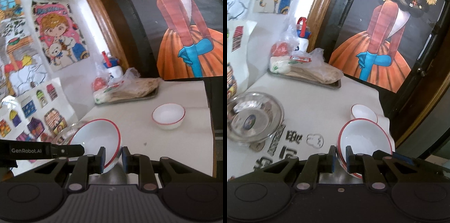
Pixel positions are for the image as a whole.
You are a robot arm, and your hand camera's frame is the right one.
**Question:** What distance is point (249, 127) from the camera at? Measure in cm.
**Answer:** 23.8cm.

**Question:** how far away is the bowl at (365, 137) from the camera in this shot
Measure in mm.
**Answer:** 188mm.

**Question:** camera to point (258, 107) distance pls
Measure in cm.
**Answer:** 28.1cm.

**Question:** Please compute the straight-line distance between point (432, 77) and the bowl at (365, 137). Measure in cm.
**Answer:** 94.6cm.

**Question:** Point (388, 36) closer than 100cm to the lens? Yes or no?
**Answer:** Yes.

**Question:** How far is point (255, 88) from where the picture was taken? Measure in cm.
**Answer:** 34.6cm.

